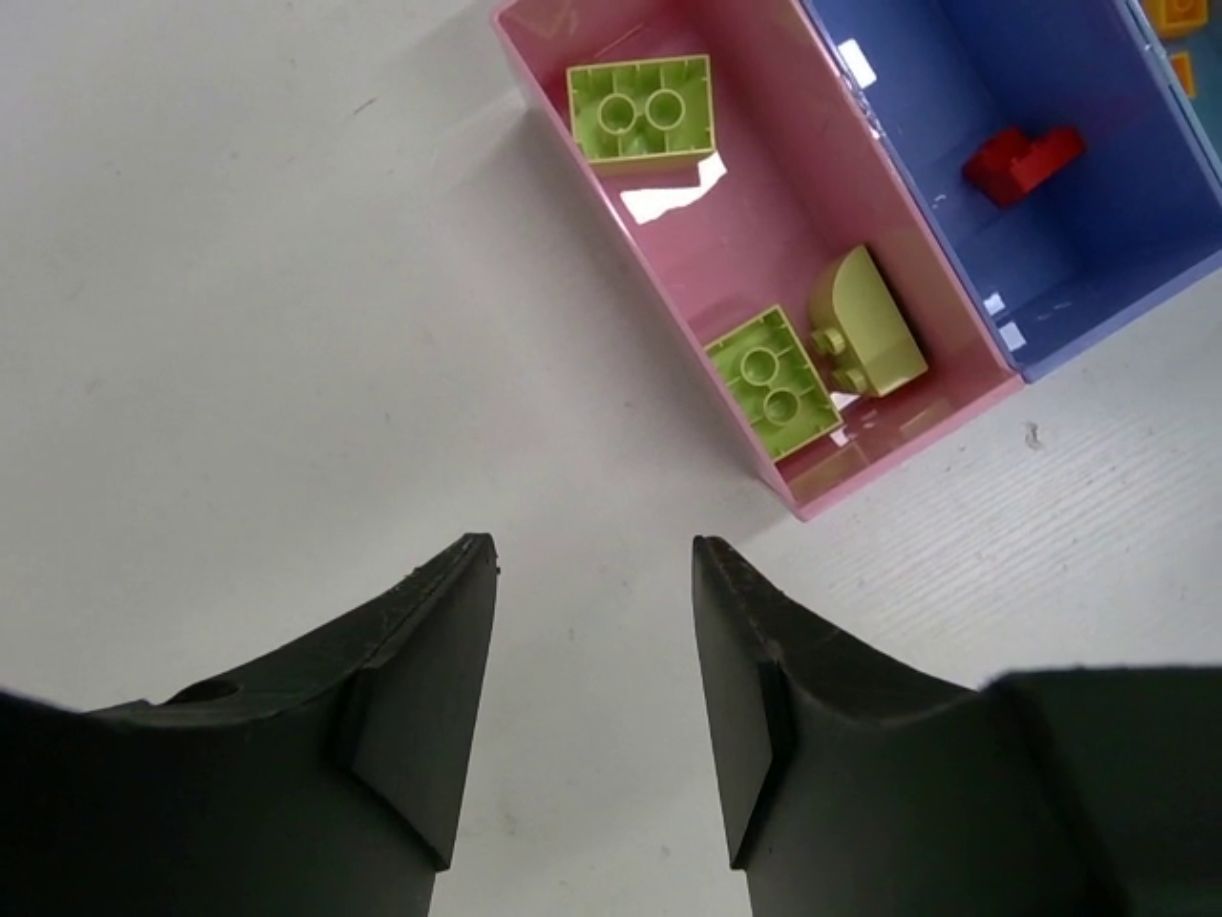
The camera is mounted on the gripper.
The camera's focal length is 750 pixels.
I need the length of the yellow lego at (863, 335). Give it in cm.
5 cm.
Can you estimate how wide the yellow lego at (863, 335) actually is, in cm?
Around 3 cm, I'd say.
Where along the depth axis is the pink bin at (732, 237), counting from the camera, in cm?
27 cm, roughly.
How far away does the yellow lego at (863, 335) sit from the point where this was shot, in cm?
About 25 cm.
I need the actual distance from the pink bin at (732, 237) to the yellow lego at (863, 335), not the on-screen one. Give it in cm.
My estimate is 6 cm.
